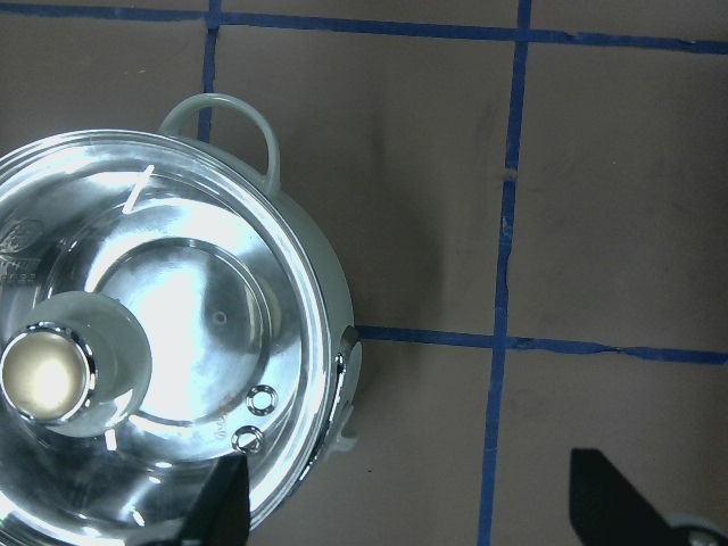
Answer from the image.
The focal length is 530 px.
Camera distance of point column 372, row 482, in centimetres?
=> It's about 41cm away.
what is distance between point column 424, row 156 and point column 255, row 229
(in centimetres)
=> Roughly 17cm.
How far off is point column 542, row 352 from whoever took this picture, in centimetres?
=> Its depth is about 41cm.
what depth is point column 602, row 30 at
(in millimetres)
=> 403mm.
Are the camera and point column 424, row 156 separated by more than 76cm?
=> No.
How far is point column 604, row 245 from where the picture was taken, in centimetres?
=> I'd say 40cm.
